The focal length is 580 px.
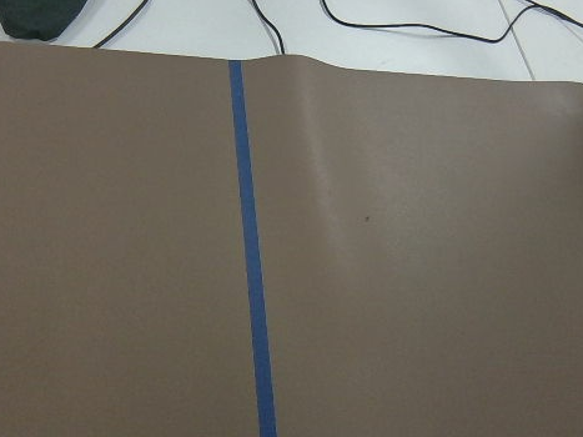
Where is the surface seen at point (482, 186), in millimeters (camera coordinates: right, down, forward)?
(158, -26, 476)

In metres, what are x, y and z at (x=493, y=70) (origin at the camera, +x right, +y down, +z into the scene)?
(0.258, -0.189, 0.727)

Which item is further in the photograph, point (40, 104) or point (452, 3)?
point (452, 3)

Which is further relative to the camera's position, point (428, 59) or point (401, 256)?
point (428, 59)

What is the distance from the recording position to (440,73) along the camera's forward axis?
2.310 ft

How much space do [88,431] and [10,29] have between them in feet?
1.376

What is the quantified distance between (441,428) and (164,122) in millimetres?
288

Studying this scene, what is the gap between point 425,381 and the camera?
382mm

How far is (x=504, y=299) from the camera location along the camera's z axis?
0.427m

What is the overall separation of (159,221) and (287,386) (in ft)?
0.454

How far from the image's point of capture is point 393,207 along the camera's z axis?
0.445m

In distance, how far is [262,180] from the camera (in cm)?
43.0

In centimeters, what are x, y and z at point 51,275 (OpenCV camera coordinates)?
(-14.8, 3.5, 36.3)

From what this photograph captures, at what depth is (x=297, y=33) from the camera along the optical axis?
0.682 metres

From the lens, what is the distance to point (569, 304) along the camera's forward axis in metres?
0.438

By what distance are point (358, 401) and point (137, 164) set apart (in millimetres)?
221

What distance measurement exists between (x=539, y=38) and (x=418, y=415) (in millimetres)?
610

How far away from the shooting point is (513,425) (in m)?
0.382

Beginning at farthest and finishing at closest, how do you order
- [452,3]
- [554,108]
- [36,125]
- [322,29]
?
[452,3], [322,29], [554,108], [36,125]

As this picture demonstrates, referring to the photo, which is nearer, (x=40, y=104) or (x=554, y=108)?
(x=40, y=104)

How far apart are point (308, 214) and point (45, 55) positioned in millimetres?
235

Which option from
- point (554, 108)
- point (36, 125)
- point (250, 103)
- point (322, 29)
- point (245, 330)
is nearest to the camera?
point (245, 330)

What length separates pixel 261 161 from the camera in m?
0.439
